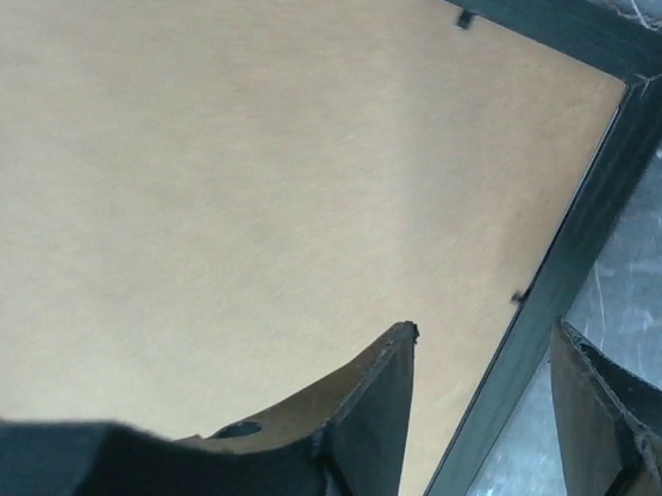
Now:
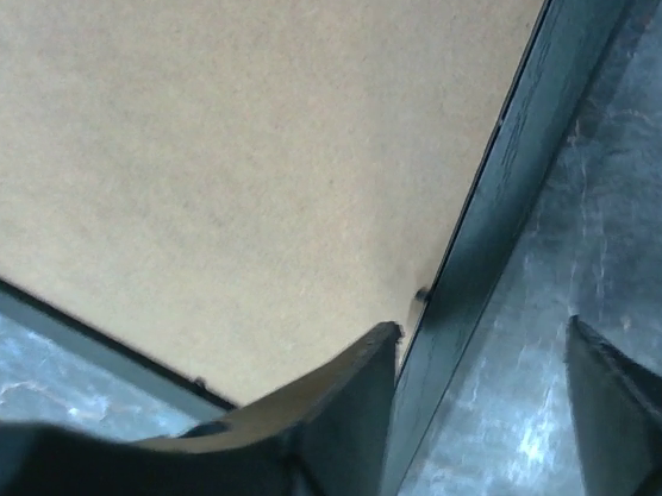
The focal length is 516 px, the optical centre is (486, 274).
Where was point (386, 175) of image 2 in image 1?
hidden
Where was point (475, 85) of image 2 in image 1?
hidden
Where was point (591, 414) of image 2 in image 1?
on the gripper
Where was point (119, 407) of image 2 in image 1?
out of view
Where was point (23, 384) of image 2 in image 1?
out of view
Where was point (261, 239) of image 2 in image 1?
hidden
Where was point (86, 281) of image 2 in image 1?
hidden
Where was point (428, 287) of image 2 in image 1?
moved
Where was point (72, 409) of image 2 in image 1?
out of view
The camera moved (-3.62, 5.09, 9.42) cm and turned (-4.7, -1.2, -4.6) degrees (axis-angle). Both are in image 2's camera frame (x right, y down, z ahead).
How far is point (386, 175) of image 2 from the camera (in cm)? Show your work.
In image 1: hidden, so can't triangulate
Estimated depth ≈ 14.0 cm
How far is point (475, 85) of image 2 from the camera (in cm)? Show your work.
In image 1: hidden, so can't triangulate
Estimated depth ≈ 12.4 cm
